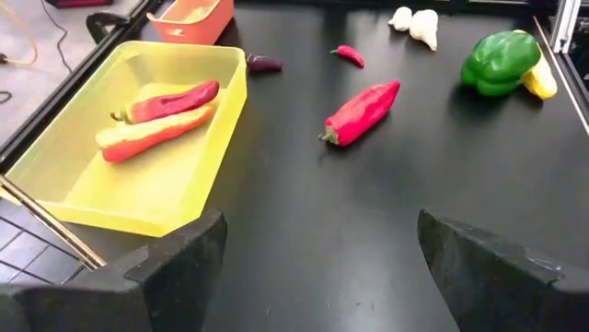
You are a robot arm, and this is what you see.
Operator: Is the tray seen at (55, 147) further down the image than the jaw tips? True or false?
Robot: False.
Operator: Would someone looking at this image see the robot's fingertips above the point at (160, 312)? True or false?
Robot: True.
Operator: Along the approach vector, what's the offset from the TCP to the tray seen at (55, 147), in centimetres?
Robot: About 22.2 centimetres along the axis.
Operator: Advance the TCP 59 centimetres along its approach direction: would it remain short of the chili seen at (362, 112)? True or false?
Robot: false
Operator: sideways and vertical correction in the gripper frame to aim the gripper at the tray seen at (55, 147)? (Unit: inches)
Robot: Shift 11.1 inches to the left and 1.4 inches down.
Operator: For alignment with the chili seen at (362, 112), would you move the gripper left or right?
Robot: Right, I think.
